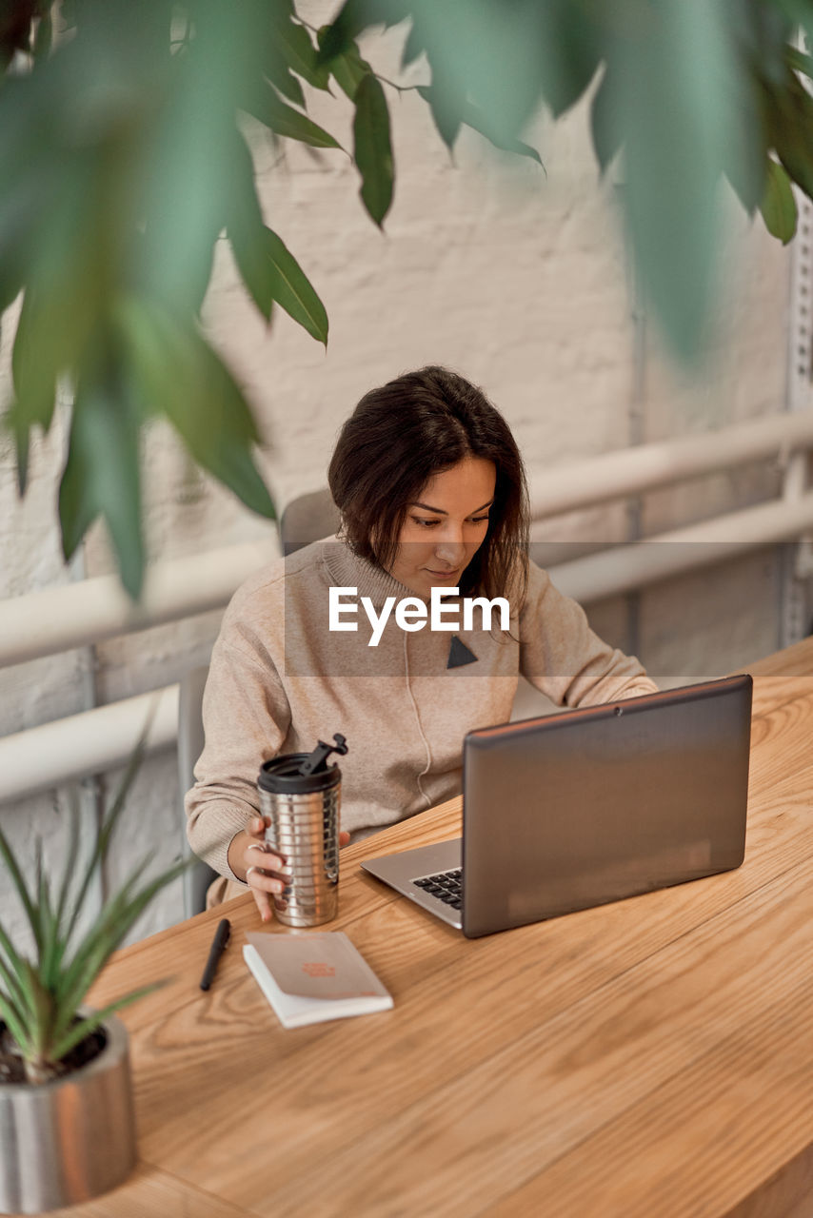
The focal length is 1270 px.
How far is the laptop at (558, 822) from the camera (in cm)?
116.4
